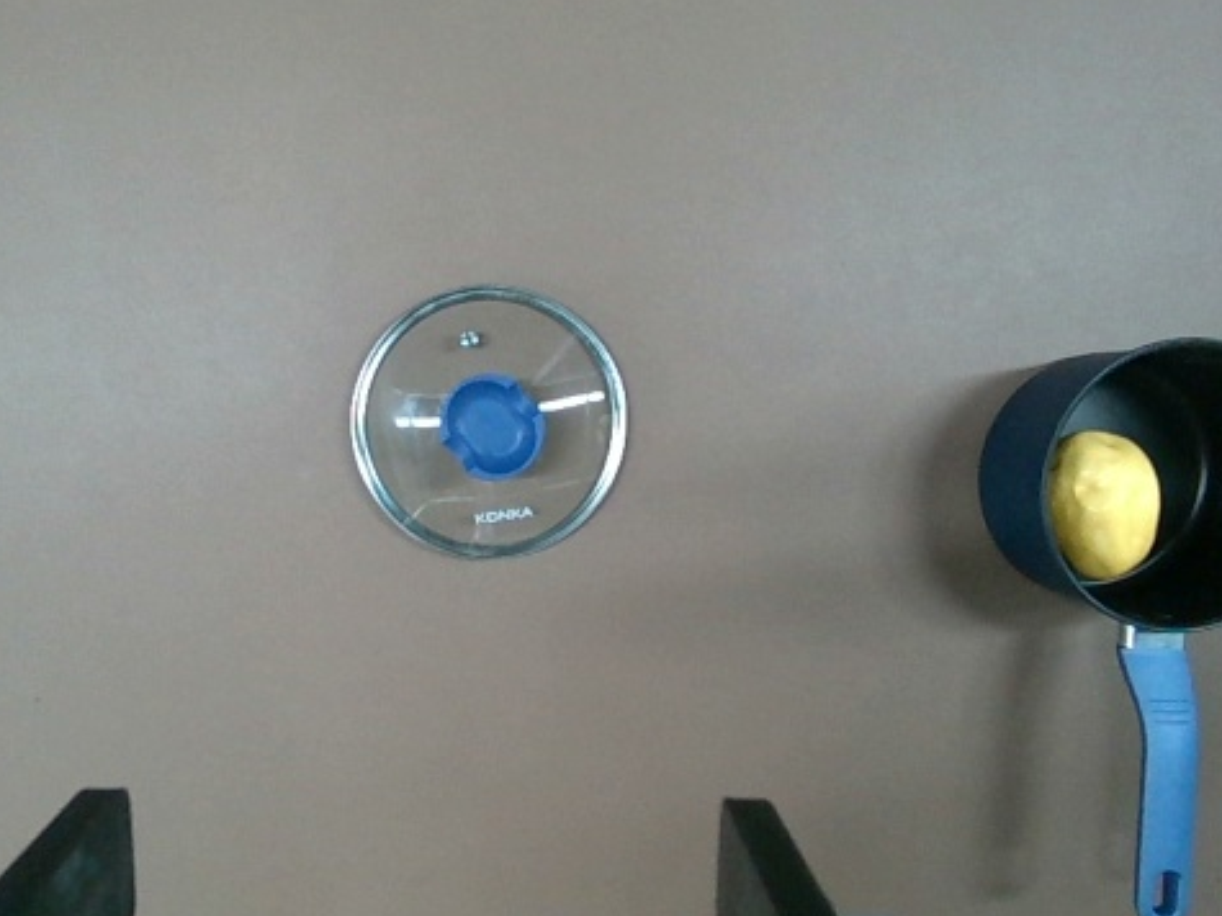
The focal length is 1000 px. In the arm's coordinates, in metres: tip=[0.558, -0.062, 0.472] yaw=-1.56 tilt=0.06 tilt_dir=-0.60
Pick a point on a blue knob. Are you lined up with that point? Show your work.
Blue knob: pixel (490, 415)
Spot straight below the gripper: (450, 547)
Error right in the image ~ 0.025 m
Error up in the image ~ 0.082 m
Image right, in the arm's axes = (cos(yaw), sin(yaw)) = (cos(-1.56), sin(-1.56)) = (0.011, -1.000)
Image up, in the arm's axes = (-sin(yaw), cos(yaw)) = (1.000, 0.011)
Move = error right * image right + error up * image up = 0.025 * (0.011, -1.000) + 0.082 * (1.000, 0.011) = (0.082, -0.024) m
Goal = tip + move = (0.558, -0.062) + (0.082, -0.024) = (0.640, -0.086) m
Distance to move = sqrt(0.082**2 + (-0.024)**2) = 0.085 m
Lined up (within 0.02 m)? 0.085 >= 0.02, so no
